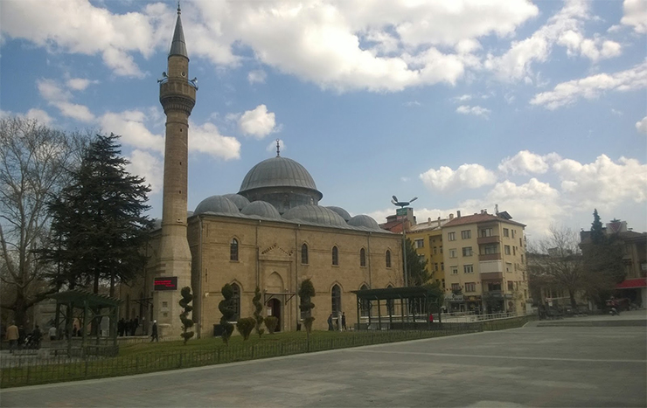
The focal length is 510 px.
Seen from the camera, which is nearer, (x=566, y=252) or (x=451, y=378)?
(x=451, y=378)

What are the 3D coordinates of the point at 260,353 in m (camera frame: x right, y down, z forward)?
(-1.91, 4.58, 15.48)

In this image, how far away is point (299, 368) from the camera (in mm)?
12484

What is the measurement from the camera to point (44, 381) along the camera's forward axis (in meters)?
11.1

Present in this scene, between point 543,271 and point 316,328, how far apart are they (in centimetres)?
1807

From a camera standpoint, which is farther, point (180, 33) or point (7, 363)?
point (180, 33)

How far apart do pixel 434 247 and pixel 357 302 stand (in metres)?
25.9

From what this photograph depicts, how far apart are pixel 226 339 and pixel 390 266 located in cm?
2091

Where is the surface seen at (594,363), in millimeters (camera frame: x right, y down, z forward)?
(6010, 3534, 11227)

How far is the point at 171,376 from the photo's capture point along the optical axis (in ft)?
38.3

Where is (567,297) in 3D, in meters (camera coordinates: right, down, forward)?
(24.93, 9.54, 51.56)

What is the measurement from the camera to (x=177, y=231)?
26906mm

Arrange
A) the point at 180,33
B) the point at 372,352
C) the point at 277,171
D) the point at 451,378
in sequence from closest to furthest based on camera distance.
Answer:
the point at 451,378 < the point at 372,352 < the point at 180,33 < the point at 277,171

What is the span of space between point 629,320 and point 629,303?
24622mm

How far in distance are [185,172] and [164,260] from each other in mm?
5099

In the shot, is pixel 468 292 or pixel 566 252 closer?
pixel 566 252

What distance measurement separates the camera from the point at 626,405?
276 inches

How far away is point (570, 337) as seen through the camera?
59.8 ft

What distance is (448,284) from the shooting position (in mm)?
51906

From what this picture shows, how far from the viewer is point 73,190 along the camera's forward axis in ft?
83.8

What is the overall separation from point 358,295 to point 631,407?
22625 mm

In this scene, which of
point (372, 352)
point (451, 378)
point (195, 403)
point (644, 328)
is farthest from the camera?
point (644, 328)

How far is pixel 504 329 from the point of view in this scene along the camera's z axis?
81.1 ft
